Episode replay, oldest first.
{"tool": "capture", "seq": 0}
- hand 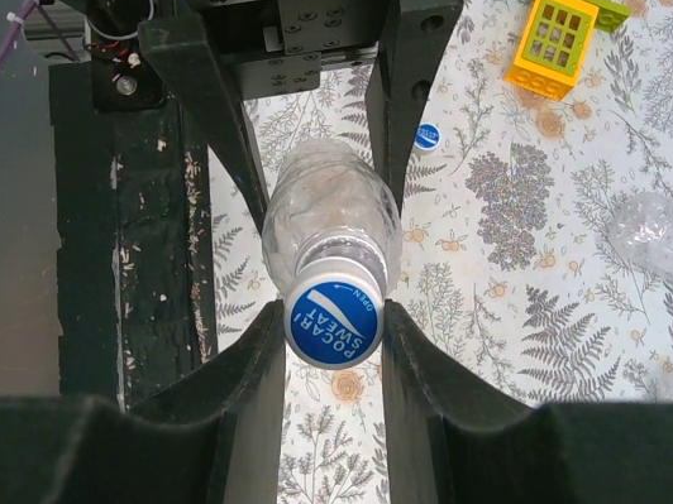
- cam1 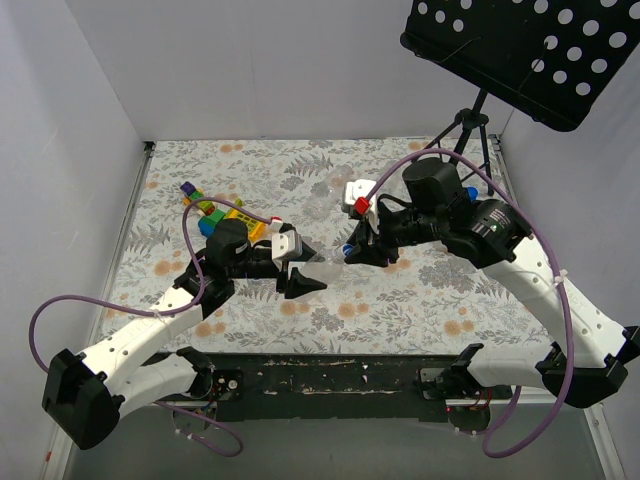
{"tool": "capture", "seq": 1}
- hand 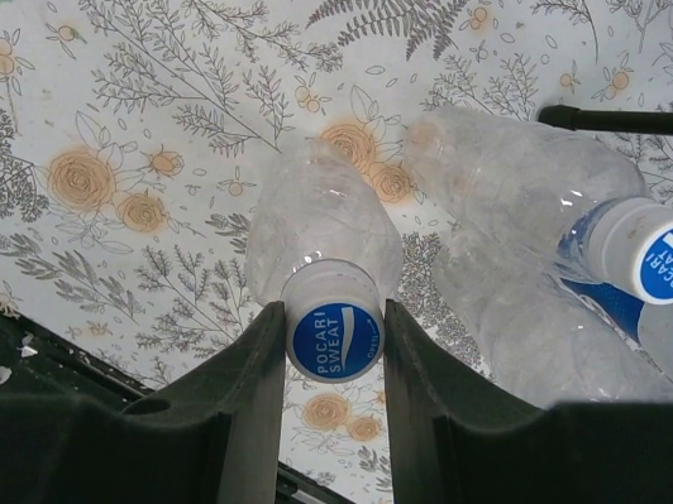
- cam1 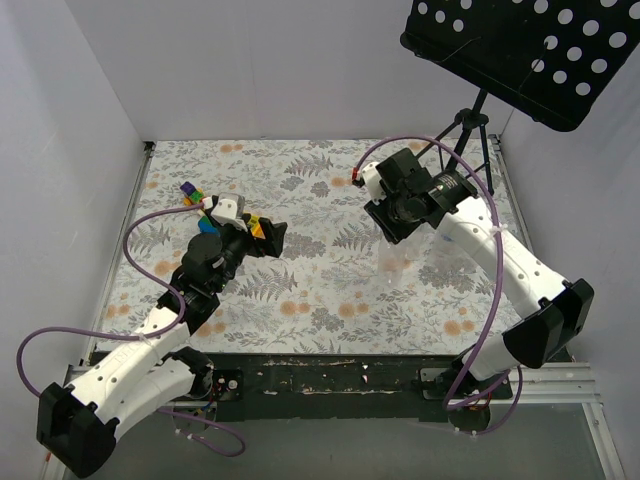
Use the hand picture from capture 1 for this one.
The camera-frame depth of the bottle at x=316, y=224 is 18.5 cm.
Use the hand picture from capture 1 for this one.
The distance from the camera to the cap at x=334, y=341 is 13.5 cm.
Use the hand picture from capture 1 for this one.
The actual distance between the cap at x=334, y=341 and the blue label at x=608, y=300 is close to 20.5 cm.
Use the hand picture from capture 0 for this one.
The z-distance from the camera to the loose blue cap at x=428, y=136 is 48.1 cm.
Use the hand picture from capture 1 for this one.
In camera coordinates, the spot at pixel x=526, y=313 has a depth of 29.2 cm.
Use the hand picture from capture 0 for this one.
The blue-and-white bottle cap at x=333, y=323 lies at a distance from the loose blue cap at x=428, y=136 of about 38.1 cm.
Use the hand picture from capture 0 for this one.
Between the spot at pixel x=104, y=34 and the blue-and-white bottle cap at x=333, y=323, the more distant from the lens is the spot at pixel x=104, y=34.
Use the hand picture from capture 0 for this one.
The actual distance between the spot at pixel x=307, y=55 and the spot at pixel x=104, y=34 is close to 35.8 cm.
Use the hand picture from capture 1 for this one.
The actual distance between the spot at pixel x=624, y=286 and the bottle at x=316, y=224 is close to 10.6 cm.
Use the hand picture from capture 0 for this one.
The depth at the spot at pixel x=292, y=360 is 45.7 cm.
